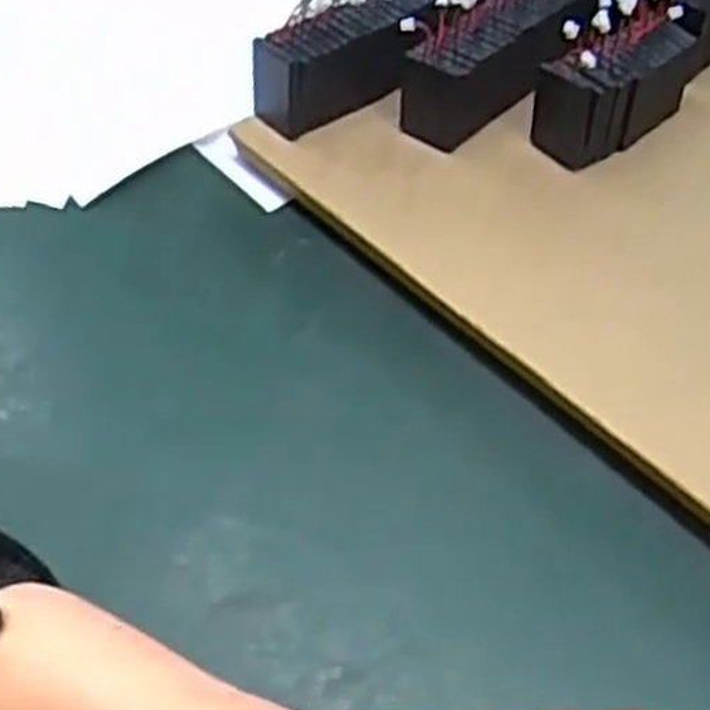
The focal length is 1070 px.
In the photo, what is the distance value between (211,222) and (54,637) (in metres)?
0.208

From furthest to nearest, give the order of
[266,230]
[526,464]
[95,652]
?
[266,230] → [526,464] → [95,652]

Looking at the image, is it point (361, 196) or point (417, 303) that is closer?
point (417, 303)

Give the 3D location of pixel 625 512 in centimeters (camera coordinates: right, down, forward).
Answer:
(7.9, 4.6, 31.0)

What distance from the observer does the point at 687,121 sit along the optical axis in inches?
15.95

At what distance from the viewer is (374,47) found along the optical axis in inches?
15.35

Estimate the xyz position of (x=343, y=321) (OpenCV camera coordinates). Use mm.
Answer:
(-4, -12, 367)

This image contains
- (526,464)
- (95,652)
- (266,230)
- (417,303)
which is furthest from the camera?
(266,230)

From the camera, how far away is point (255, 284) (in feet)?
1.239

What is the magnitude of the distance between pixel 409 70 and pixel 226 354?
13.2 cm

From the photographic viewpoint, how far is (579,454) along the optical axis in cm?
32.1

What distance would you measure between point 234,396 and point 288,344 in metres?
0.026

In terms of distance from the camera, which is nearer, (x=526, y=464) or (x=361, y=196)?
(x=526, y=464)

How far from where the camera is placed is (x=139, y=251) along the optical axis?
391 mm

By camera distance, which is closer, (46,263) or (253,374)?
(253,374)

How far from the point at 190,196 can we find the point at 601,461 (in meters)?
0.190

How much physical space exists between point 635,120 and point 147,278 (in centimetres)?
18.8

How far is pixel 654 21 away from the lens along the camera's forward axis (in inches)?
15.20

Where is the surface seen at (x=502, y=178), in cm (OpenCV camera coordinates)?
(5.5, -6.6, 39.7)

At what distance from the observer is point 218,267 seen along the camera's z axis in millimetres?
383

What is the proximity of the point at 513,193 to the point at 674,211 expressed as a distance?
0.069 m

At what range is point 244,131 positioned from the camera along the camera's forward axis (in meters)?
0.411

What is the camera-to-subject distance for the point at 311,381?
354mm
